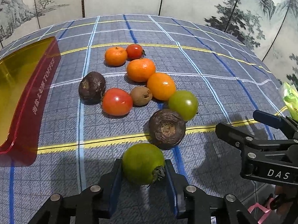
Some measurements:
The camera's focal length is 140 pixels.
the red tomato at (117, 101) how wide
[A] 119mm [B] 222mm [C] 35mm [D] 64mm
C

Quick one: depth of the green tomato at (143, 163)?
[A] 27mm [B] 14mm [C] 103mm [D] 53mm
C

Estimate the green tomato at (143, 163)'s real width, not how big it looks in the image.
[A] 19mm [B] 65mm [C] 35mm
C

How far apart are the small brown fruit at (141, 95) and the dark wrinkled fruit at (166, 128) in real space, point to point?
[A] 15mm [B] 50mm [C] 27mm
B

